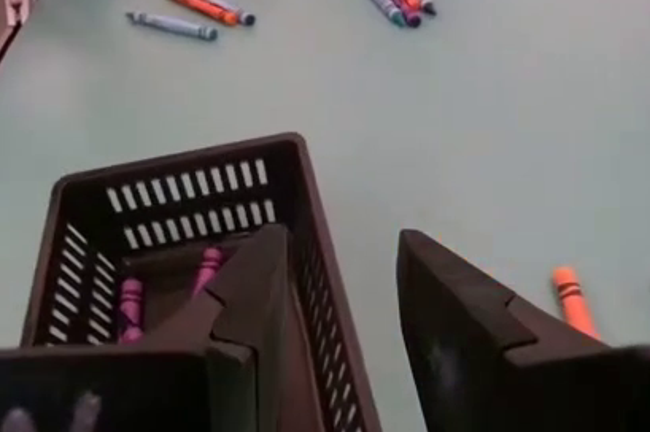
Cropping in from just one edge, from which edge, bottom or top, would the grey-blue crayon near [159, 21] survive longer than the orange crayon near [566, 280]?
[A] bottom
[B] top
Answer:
A
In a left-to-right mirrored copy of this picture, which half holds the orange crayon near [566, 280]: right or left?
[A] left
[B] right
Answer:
A
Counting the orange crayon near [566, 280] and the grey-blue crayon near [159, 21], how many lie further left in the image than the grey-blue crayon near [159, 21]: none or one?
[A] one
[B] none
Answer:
B
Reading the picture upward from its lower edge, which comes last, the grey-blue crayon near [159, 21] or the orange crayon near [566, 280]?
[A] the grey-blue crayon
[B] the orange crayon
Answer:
A
